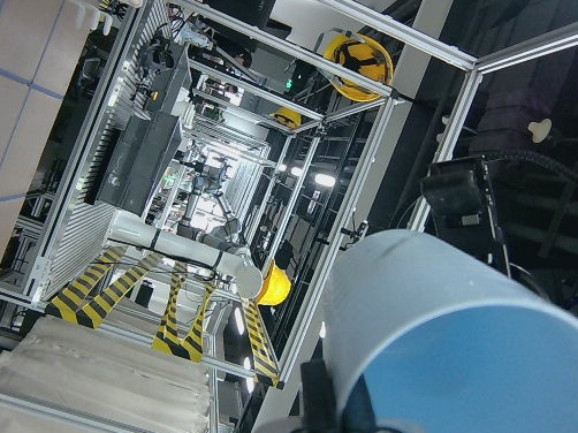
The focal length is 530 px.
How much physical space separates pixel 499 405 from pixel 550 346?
0.117ft

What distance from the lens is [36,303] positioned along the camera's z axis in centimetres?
184.5

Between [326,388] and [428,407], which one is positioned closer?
[326,388]

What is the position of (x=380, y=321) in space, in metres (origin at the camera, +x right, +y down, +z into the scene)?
(0.023, 0.027, 0.137)

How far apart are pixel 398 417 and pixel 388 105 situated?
6.507 feet

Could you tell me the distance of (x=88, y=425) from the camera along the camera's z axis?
1.354 meters

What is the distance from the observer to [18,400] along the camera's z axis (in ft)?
4.311

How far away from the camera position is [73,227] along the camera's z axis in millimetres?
1981

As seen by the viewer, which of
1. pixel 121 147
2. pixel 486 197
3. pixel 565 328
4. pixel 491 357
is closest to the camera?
pixel 565 328

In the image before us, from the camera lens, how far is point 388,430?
116mm

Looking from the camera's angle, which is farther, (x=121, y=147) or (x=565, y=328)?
(x=121, y=147)

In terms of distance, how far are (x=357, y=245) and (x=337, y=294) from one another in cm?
3.3

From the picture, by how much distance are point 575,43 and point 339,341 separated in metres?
1.040

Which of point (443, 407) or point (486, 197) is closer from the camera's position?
point (443, 407)

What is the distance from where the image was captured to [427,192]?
0.872 ft

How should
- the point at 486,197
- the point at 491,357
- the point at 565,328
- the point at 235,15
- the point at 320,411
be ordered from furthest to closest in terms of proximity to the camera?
1. the point at 235,15
2. the point at 486,197
3. the point at 491,357
4. the point at 565,328
5. the point at 320,411

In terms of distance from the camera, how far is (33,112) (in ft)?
3.520

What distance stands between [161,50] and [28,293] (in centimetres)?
101.9

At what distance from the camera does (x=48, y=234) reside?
5.817 feet

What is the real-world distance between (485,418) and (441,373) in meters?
0.022

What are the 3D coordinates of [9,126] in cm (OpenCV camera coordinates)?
(-51.3, -16.6, 97.7)

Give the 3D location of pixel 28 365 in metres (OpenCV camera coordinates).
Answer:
(-1.367, 0.782, 2.817)

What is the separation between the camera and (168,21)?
2.208 metres
